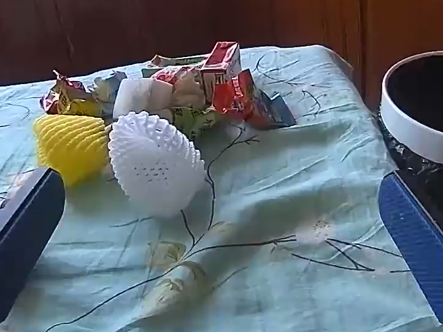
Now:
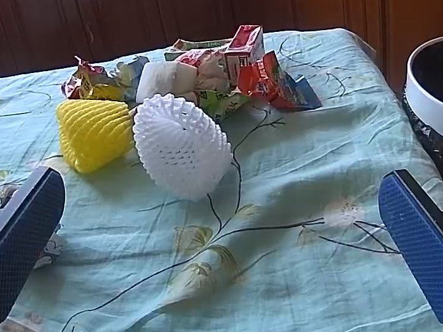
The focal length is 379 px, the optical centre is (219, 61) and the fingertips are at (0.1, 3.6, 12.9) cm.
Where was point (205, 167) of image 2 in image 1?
[178, 184]
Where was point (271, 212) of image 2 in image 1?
[243, 229]
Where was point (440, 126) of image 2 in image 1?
[414, 144]
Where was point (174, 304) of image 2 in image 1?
[147, 318]
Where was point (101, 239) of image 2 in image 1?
[77, 254]
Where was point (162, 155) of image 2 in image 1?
[136, 172]
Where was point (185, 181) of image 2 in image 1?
[159, 198]
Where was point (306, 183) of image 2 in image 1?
[279, 200]
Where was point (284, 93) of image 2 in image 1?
[259, 111]
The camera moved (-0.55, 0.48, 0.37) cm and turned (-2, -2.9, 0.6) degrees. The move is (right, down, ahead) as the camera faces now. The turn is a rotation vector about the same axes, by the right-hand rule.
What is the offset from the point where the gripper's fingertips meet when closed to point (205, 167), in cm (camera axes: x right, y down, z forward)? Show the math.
Match in image 1: (178, 184)
Lens distortion: small
Without the rotation = (178, 184) rotated by (2, 2.9, -0.6) degrees = (199, 169)
Shift in x = 199 - 205 = -6 px, too small to triangulate
Depth by eye ≈ 27.3 cm
Right of the camera ≈ -1.0 cm
Down from the camera ≈ 7.8 cm
From the fingertips = (right, down, depth) - fingertips = (-1.0, 7.8, 27.3) - (0.1, 3.6, 12.9) = (-1.1, 4.2, 14.4) cm
Would closing now pinch that exact spot? no
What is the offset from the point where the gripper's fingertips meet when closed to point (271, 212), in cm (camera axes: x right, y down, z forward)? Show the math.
Match in image 1: (243, 229)
Lens distortion: too large to triangulate
Depth by eye ≈ 24.7 cm
Right of the camera ≈ 3.7 cm
Down from the camera ≈ 10.5 cm
From the fingertips = (right, down, depth) - fingertips = (3.7, 10.5, 24.7) - (0.1, 3.6, 12.9) = (3.6, 6.9, 11.8) cm
Would closing now pinch that exact spot? no
